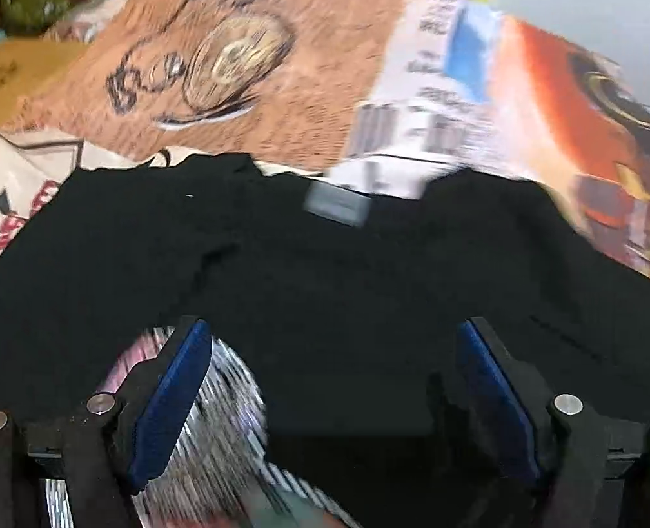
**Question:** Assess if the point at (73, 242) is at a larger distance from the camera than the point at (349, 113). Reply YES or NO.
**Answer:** NO

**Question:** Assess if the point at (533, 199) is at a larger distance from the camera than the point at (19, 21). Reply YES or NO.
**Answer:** NO

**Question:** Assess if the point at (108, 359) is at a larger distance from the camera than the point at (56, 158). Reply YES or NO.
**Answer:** NO

